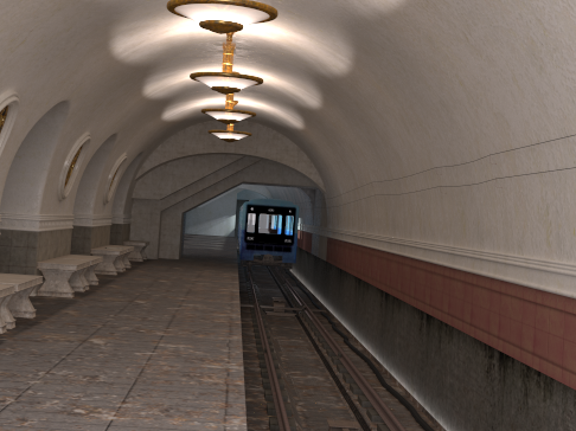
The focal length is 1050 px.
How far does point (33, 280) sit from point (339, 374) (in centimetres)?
621

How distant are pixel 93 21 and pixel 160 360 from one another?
4085 millimetres

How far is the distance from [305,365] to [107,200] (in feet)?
22.8

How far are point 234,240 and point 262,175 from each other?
83.8 ft

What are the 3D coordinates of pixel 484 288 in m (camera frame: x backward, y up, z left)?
(-11.03, -0.75, -2.03)

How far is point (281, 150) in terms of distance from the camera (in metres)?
28.6

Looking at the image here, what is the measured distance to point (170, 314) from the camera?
14.6 m

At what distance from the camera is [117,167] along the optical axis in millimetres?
23095

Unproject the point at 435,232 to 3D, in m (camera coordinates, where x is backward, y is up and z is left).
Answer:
(-13.72, -0.22, -1.91)

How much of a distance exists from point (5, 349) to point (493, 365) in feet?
15.9

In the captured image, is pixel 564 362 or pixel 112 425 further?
pixel 564 362

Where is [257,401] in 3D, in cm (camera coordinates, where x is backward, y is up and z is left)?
(-1413, -246, 40)

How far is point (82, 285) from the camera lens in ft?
56.7

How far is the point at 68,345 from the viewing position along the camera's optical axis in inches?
422

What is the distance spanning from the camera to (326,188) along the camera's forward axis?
92.8 ft

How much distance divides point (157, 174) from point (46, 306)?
15028 millimetres

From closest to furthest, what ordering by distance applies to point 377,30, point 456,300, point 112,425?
point 112,425
point 377,30
point 456,300

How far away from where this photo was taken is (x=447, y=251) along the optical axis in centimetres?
1283

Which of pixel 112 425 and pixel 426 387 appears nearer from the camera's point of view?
pixel 112 425

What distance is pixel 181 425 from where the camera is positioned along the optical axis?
7145mm

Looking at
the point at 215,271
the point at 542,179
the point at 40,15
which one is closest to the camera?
the point at 542,179

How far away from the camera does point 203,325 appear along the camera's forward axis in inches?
532

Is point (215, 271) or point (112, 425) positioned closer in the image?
point (112, 425)
